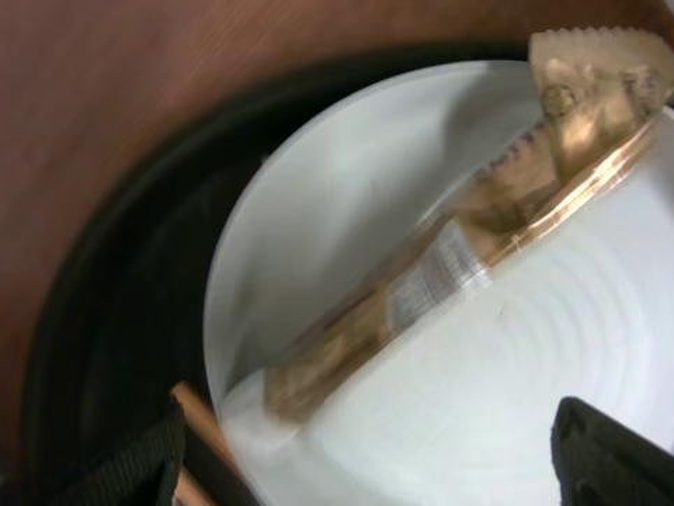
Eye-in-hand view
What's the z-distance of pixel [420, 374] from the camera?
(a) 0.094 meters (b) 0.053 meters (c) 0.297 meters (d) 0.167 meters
d
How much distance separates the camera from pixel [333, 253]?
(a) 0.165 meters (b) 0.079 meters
a
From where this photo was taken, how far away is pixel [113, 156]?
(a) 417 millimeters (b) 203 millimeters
b
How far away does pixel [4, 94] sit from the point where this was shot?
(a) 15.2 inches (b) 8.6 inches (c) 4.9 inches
b
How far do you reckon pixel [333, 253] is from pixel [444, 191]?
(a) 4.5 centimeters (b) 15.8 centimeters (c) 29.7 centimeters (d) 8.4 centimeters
a
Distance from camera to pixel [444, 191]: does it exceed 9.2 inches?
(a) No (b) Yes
a
